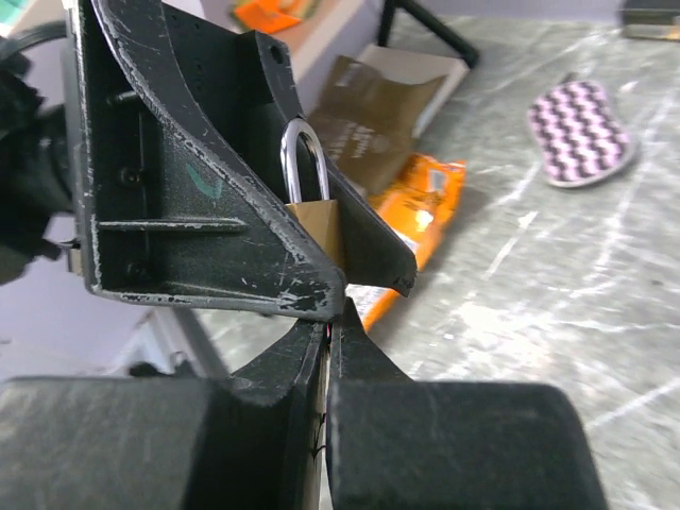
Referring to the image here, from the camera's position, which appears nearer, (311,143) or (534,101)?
(311,143)

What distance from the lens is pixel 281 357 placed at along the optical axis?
8.9cm

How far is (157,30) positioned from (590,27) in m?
0.616

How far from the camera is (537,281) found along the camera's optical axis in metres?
0.447

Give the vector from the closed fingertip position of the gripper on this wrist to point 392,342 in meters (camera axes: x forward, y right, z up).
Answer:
(0.364, 0.060, -0.092)

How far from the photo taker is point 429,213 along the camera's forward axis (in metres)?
0.509

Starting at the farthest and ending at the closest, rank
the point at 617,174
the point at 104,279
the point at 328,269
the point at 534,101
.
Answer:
the point at 534,101, the point at 617,174, the point at 104,279, the point at 328,269

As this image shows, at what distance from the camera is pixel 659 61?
1.558 feet

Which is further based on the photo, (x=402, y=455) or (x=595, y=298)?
(x=595, y=298)

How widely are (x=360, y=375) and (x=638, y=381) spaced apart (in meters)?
0.385

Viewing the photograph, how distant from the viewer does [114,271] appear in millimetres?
131

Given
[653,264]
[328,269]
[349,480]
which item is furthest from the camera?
[653,264]

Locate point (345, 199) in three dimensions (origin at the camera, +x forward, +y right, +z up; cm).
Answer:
(14.9, -0.1, 1.9)

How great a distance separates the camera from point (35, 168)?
0.584 feet

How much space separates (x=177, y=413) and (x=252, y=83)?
16.3 cm

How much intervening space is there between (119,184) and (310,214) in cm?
6.2

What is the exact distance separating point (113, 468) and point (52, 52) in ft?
1.628

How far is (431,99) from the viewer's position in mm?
574

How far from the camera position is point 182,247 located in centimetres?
13.2

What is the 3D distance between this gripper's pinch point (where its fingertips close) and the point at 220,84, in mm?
98

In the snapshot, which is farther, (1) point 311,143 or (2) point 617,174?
(2) point 617,174

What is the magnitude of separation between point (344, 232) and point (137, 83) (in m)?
0.078

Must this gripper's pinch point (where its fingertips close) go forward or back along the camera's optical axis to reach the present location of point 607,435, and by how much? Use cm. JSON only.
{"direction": "forward", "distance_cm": 20.6}

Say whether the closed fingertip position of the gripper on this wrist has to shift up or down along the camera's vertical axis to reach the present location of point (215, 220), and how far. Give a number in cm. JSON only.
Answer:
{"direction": "up", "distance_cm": 2.8}

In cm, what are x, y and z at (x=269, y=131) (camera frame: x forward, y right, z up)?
(16.8, -3.2, 4.9)

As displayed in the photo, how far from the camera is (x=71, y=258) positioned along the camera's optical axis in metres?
0.138

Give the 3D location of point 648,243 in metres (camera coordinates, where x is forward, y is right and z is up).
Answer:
(0.401, 0.292, 0.009)
